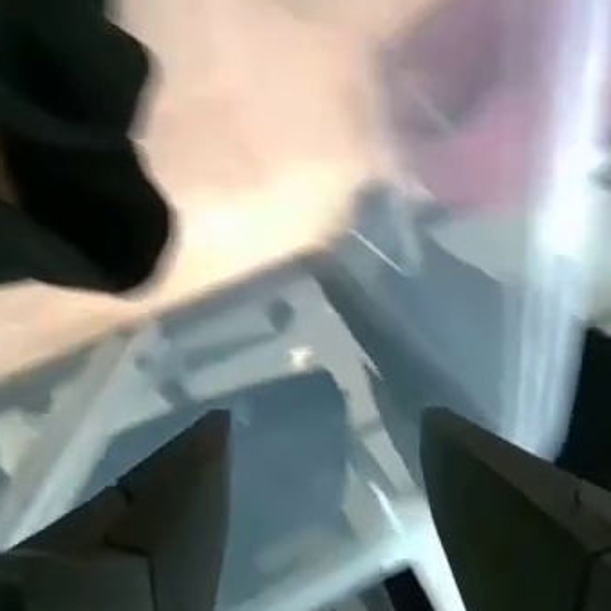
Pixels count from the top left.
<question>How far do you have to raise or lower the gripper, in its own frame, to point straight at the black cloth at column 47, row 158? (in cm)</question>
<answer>4.1 cm up</answer>
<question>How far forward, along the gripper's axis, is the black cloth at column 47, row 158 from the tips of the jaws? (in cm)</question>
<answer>About 11.7 cm</answer>
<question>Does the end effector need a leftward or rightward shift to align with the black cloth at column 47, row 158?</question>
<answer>Left</answer>
